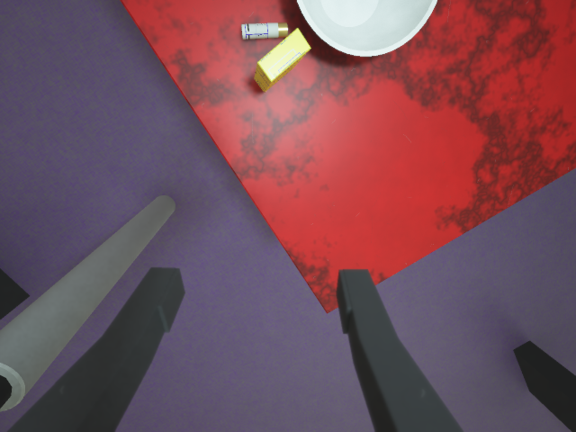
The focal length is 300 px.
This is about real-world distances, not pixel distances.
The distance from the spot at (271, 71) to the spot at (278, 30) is 4 in.
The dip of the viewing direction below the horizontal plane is 71 degrees.
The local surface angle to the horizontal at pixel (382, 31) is 55 degrees.
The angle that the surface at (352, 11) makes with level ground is 0 degrees.
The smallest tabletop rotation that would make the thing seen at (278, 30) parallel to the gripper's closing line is 5 degrees.
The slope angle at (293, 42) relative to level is 0 degrees.
